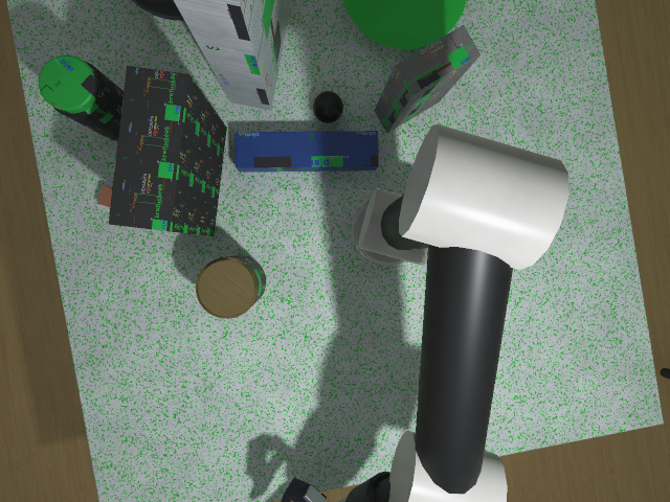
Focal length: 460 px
- the box at column 306, row 151 depth estimate: 63 cm
- the jar at column 83, row 94 depth (from camera): 51 cm
- the can at column 230, row 286 depth: 55 cm
- nearer of pixel column 227, row 224 and pixel column 441, row 331: pixel column 441, row 331
